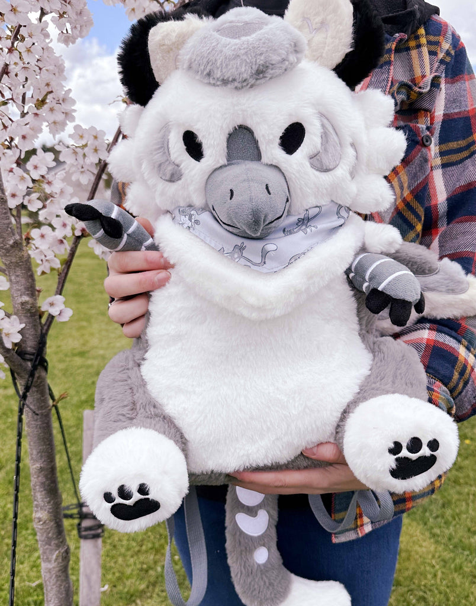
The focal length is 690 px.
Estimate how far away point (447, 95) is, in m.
0.713
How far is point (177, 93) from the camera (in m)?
0.554
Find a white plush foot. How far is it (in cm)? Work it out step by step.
Location: (399, 442)
Opposite edges: (344, 442), (457, 444)
Apparent size = √((457 - 344)² + (444 - 442)²) = 113 px
Physical size ≈ 9.0 cm
Distance = focal length · physical size / apparent size = 690 · 9.0 / 113 = 55.0 cm
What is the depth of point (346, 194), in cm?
57.0
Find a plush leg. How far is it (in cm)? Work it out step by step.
Location: (132, 453)
Opposite edges: (123, 351), (140, 529)
Apparent size = √((140 - 123)² + (529 - 351)²) = 179 px
Physical size ≈ 14.0 cm
Distance = focal length · physical size / apparent size = 690 · 14.0 / 179 = 54.0 cm
